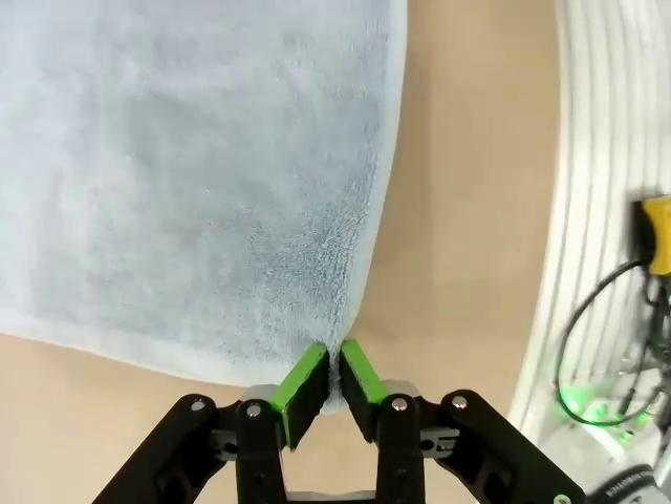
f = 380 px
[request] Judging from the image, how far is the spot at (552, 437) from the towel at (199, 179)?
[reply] 479 millimeters
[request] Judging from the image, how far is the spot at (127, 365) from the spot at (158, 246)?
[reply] 91 millimeters
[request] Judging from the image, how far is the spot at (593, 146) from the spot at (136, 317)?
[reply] 424 millimeters
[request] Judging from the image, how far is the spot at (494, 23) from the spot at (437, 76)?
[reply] 48 millimeters
